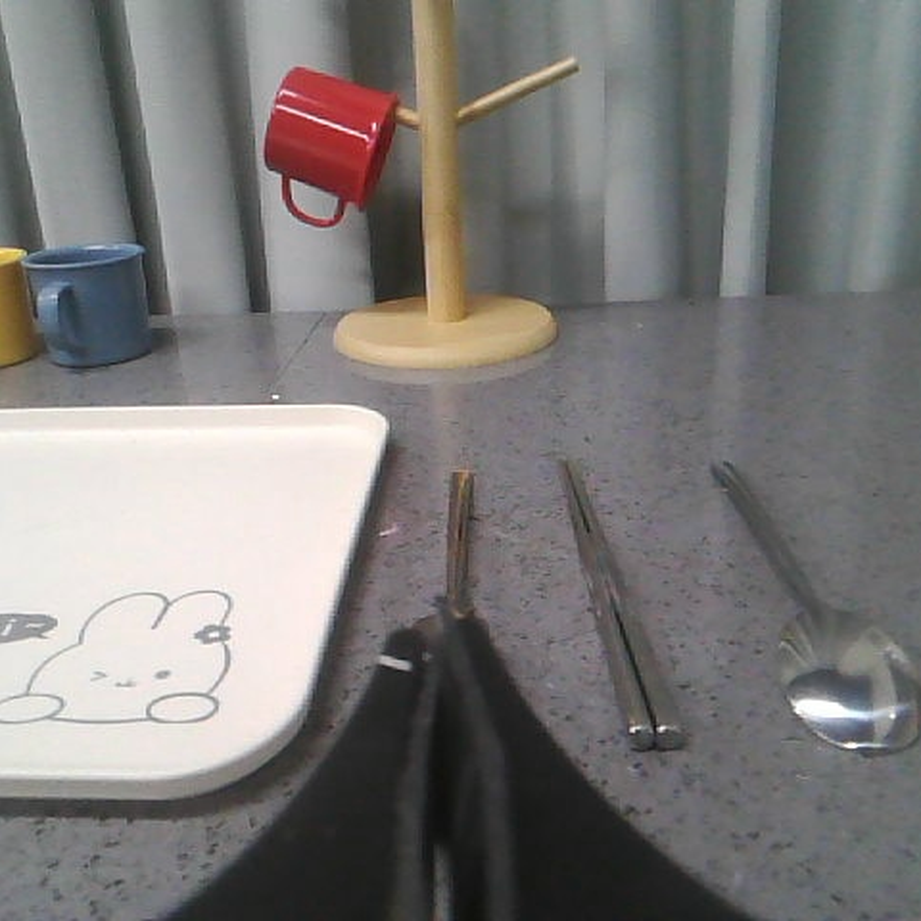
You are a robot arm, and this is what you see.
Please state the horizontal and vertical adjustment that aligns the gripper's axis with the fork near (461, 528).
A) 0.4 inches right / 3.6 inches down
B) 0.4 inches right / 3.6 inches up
A)
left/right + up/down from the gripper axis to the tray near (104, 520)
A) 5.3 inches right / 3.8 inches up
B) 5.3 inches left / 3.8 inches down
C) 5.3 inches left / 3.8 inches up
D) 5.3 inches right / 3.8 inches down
B)
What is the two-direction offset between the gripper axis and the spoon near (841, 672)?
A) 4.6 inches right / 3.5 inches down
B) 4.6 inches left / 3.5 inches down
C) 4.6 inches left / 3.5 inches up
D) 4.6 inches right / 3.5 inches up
A)
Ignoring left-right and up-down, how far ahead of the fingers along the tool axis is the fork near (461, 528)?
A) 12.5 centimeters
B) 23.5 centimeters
B)
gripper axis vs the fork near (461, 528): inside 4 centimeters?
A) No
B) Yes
A)
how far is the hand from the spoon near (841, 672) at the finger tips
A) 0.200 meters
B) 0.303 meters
A)
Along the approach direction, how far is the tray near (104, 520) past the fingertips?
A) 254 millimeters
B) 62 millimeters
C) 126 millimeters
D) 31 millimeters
A)
